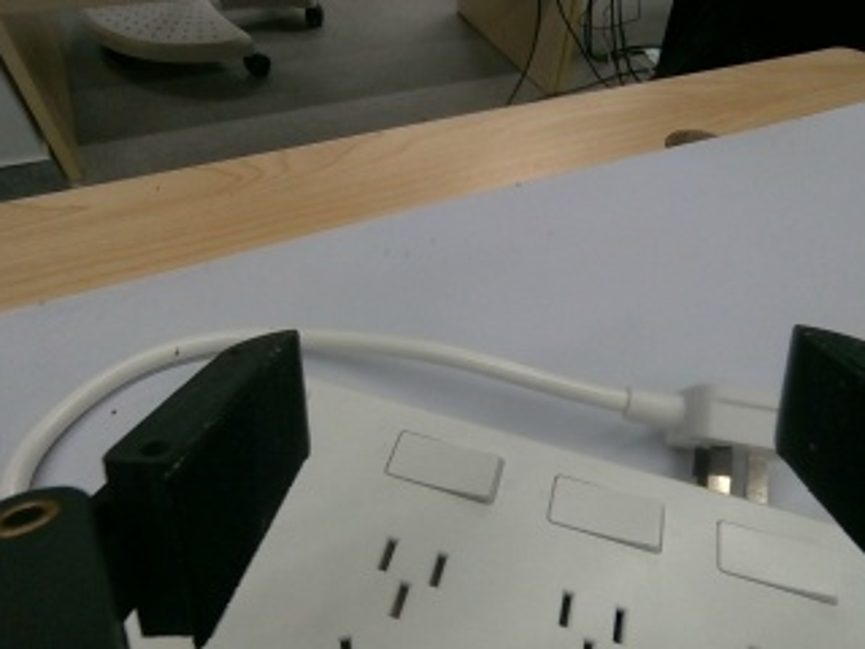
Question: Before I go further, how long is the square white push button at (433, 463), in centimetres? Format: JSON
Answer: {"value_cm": 3}

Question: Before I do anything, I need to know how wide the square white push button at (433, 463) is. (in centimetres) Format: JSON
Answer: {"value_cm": 1}

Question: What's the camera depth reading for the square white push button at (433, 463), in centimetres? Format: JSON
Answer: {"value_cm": 16}

